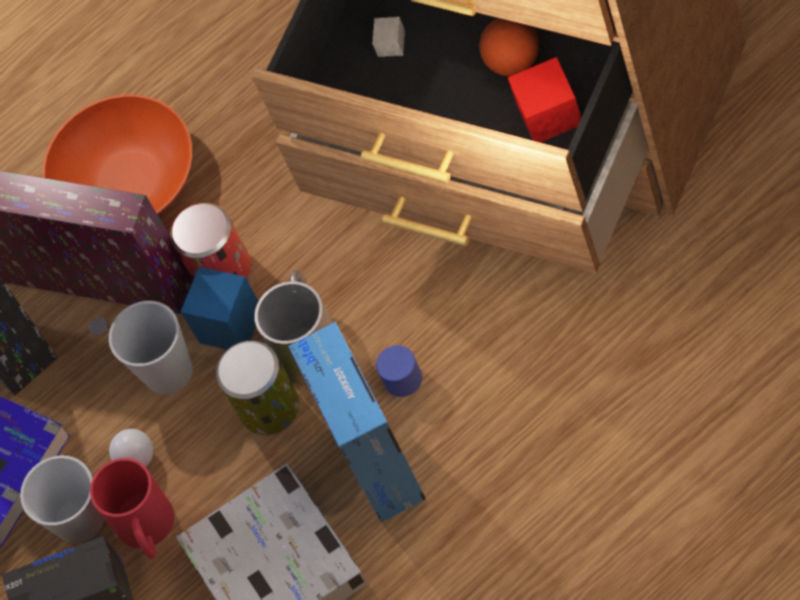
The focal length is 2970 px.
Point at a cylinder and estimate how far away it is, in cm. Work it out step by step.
Position in the image: (399, 371)
Edge pixels: (388, 348), (410, 394)
Apparent size = √((410 − 388)² + (394 − 348)²) = 51 px
Real size ≈ 6.0 cm
Distance from the camera = focal length × real size ÷ apparent size = 2970 × 6.0 ÷ 51 = 349.4 cm
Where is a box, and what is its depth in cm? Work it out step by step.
Position in the image: (357, 422)
Edge pixels: (333, 435), (380, 410)
Apparent size = √((380 − 333)² + (435 − 410)²) = 53 px
Real size ≈ 5.8 cm
Distance from the camera = focal length × real size ÷ apparent size = 2970 × 5.8 ÷ 53 = 325.0 cm
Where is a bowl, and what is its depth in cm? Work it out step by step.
Position in the image: (123, 148)
Edge pixels: (61, 126), (189, 167)
Apparent size = √((189 − 61)² + (167 − 126)²) = 134 px
Real size ≈ 17.5 cm
Distance from the camera = focal length × real size ÷ apparent size = 2970 × 17.5 ÷ 134 = 387.9 cm
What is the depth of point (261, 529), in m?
3.406
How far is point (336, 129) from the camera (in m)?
3.313
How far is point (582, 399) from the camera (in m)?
3.437
